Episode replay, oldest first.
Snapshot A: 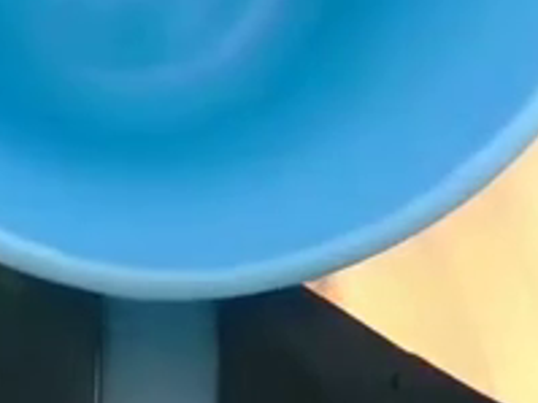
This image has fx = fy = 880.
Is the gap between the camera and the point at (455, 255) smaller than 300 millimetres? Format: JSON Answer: {"answer": true}
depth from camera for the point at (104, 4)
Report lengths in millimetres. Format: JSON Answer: {"answer_mm": 137}
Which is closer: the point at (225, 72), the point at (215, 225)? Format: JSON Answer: {"answer": "point at (215, 225)"}
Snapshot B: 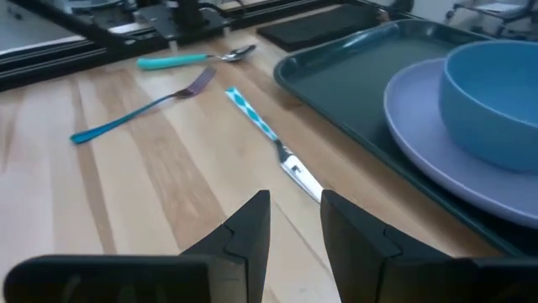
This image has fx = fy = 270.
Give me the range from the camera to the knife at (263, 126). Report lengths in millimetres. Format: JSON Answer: {"answer_mm": 317}
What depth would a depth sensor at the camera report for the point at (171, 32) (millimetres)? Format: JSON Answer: {"answer_mm": 480}
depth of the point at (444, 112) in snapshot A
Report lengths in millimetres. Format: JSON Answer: {"answer_mm": 88}
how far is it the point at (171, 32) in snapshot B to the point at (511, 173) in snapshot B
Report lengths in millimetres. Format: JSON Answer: {"answer_mm": 513}
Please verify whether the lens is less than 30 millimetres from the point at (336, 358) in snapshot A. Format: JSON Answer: {"answer": false}
